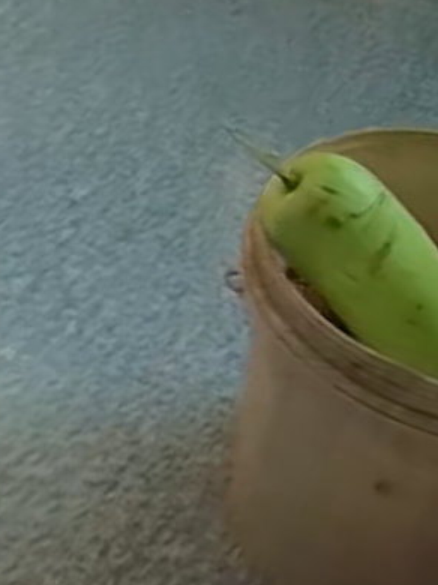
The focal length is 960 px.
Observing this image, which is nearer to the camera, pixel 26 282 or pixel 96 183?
pixel 26 282

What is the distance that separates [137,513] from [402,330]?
0.259 metres

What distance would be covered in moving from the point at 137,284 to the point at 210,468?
0.738ft

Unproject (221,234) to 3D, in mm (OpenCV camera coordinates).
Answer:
(2, -60, 1002)

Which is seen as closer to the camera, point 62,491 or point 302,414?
point 302,414

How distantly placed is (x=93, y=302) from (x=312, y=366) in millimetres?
405

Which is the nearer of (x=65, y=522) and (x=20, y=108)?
(x=65, y=522)

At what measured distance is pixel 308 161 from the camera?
1.828 ft

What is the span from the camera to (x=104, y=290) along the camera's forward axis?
91.9cm

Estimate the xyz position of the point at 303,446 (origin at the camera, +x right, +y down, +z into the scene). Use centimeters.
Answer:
(5.3, 9.4, 61.1)

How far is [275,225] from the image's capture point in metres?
0.559

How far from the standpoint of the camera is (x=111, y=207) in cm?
100.9

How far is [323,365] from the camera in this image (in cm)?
52.3

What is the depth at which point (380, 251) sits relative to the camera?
1.821 ft

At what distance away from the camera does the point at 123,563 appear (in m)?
0.701

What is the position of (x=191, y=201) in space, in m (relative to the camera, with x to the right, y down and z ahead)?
(-0.030, -0.098, 1.037)

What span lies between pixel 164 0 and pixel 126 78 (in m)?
0.272

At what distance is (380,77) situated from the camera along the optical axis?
1.328 m

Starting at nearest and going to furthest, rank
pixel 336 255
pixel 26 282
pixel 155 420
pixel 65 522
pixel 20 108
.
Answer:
pixel 336 255, pixel 65 522, pixel 155 420, pixel 26 282, pixel 20 108

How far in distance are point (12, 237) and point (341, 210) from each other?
47.9 centimetres

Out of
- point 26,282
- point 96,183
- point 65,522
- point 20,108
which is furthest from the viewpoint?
point 20,108

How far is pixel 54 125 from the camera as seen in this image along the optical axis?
1.112 metres

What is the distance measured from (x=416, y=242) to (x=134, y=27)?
872 millimetres
